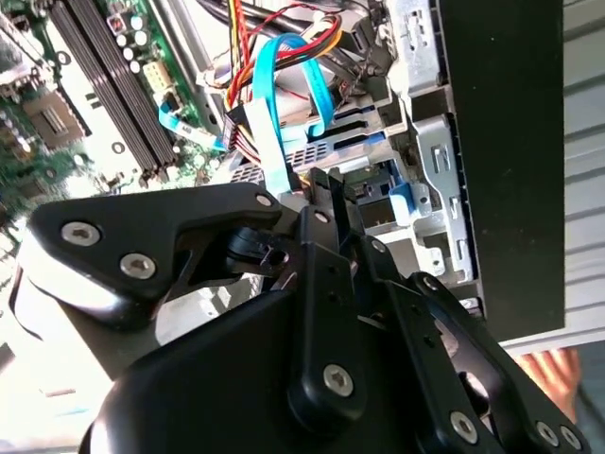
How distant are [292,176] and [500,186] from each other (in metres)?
0.08

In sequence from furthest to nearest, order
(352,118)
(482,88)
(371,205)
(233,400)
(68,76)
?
1. (68,76)
2. (352,118)
3. (371,205)
4. (482,88)
5. (233,400)

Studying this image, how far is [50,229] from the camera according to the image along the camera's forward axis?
69 millimetres

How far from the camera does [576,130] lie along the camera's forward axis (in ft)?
0.98

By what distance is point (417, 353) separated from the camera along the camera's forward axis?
0.262 feet

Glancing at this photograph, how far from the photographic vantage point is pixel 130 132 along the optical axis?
11.85 inches

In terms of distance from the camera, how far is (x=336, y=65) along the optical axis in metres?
0.22

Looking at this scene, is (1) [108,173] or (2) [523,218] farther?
(1) [108,173]

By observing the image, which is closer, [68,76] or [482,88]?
[482,88]

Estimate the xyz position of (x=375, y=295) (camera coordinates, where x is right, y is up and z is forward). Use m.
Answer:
(0.021, -0.020, 0.104)

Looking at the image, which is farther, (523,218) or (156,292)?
(523,218)

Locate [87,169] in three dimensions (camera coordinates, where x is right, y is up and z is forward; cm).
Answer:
(-18.9, 4.9, 32.8)

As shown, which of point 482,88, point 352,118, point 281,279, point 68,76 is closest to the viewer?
point 281,279

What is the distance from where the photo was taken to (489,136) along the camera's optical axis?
0.13m

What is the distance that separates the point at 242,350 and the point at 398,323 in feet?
0.13

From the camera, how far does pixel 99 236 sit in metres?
0.07

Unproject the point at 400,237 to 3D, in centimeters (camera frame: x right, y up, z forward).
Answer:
(4.8, -0.6, 18.1)

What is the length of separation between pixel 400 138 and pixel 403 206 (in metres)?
0.04

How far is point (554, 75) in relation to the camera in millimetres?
120

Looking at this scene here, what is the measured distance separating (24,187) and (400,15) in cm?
36.5

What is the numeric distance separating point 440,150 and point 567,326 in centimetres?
38.9

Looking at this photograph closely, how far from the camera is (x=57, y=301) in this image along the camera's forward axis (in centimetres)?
6.7
